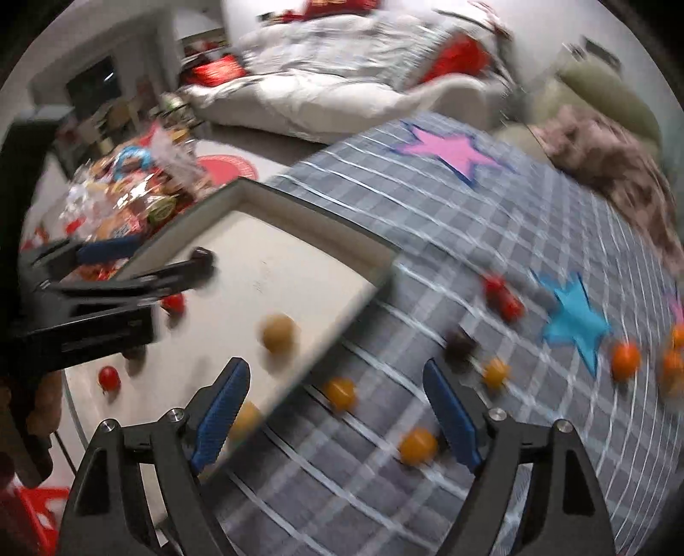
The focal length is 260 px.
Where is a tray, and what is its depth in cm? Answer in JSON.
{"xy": [288, 255], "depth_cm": 23.4}
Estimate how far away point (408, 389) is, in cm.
16.6
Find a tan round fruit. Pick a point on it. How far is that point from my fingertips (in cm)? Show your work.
Where the fingertips would meet: at (337, 363), depth ≈ 12.9 cm
Tan round fruit: at (278, 329), depth ≈ 17.2 cm
Forward = object depth - fingertip depth = 17.2 - 12.9 = 4.3 cm
Right of the fingertips ≈ -3.9 cm
Down from the fingertips ≈ -1.1 cm
Total distance = √(forward² + right² + down²) = √(4.3² + (-3.9)² + (-1.1)²) = 5.9 cm
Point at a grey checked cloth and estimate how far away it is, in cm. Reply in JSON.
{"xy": [321, 481], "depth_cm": 13.3}
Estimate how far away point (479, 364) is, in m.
0.17
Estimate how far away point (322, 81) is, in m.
1.06
